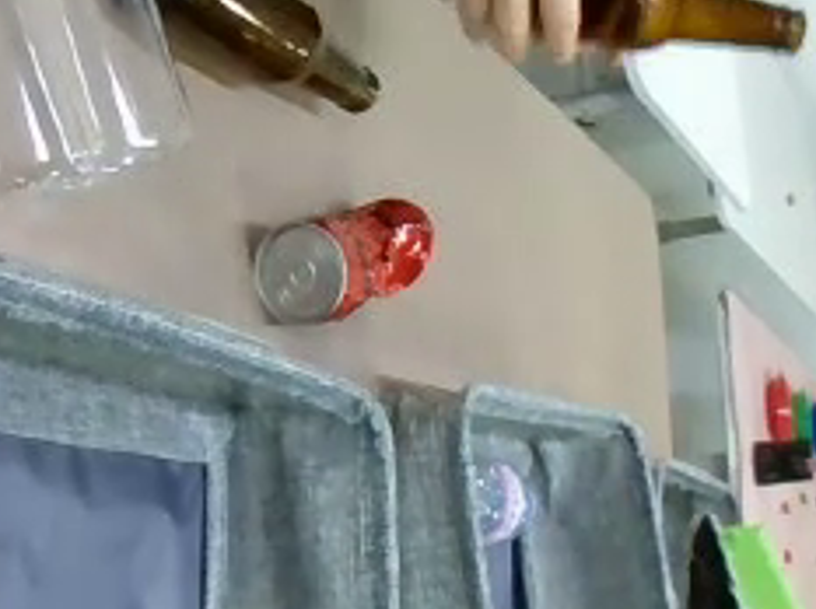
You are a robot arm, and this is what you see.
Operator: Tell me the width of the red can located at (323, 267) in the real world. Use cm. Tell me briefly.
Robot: Around 4.6 cm, I'd say.
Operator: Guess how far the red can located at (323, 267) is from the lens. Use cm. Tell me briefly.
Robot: Estimated at 61.4 cm.
